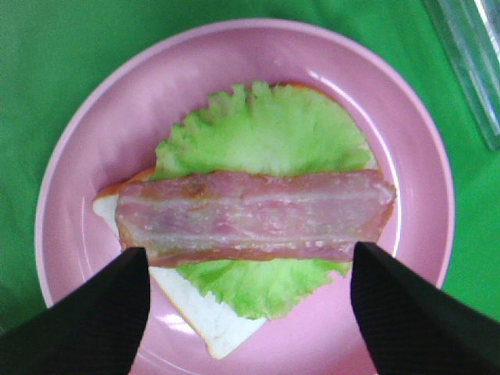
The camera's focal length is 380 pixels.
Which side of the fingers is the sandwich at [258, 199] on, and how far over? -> Looks like 0.2 inches to the right.
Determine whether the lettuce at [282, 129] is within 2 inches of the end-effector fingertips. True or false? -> False.
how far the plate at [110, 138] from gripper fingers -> About 4.3 inches.
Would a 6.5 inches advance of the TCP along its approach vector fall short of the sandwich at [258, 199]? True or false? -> False.
